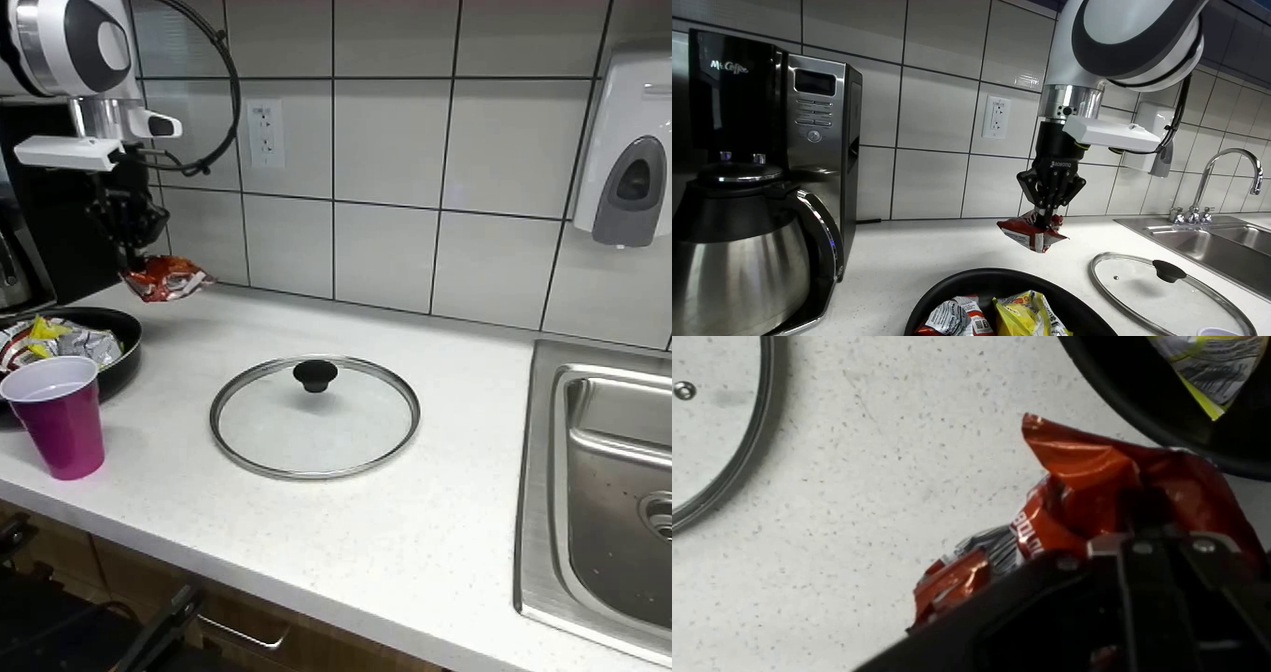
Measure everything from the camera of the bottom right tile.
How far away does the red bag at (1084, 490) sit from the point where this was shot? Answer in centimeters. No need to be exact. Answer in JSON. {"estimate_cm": 16}
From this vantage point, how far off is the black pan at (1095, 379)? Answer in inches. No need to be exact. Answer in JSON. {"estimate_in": 9}
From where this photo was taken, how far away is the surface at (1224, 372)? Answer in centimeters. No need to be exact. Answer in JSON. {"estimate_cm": 25}
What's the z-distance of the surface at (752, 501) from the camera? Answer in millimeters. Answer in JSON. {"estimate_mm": 348}
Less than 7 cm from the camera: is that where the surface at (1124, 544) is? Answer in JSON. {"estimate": false}
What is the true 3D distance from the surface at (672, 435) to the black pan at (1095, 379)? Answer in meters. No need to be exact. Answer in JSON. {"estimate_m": 0.25}
